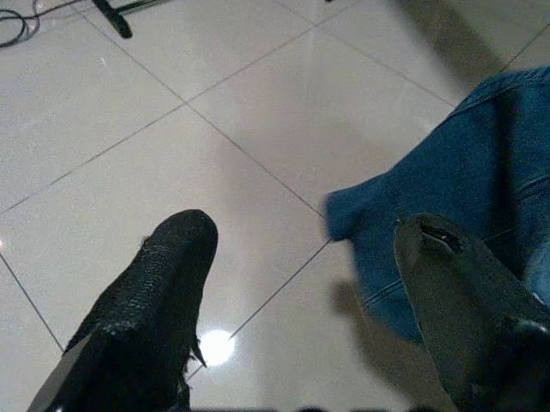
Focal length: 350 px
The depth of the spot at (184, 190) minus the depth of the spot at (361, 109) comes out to -5.7 in.
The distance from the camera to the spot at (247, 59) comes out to 40.5 in.
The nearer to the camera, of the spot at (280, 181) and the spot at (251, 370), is the spot at (251, 370).
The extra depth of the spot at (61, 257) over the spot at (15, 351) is 3.7 in.
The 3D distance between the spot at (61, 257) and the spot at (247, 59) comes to 28.2 in.
